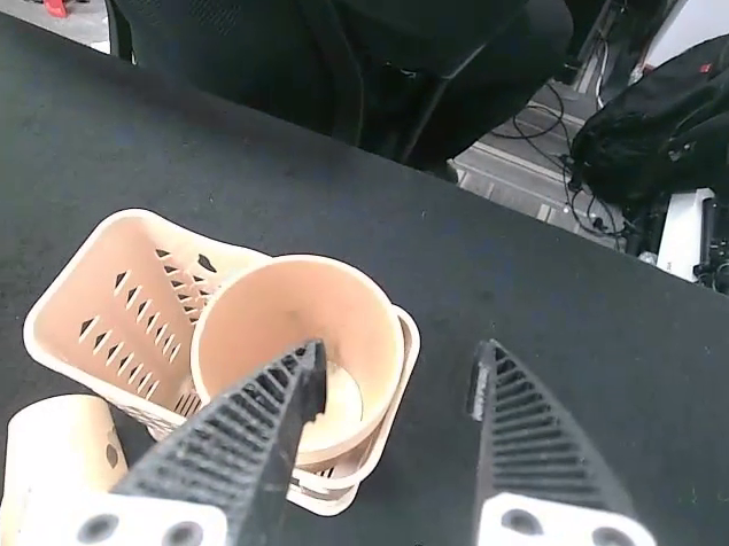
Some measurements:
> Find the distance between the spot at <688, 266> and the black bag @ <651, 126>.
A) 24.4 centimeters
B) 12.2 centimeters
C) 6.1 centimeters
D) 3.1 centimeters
A
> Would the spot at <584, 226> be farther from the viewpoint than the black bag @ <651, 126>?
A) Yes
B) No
A
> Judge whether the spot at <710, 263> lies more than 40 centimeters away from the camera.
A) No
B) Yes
B
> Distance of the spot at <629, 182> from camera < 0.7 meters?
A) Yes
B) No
B
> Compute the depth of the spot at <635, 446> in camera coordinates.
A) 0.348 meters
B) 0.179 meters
A
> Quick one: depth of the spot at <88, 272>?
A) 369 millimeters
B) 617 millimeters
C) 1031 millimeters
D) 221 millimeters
D
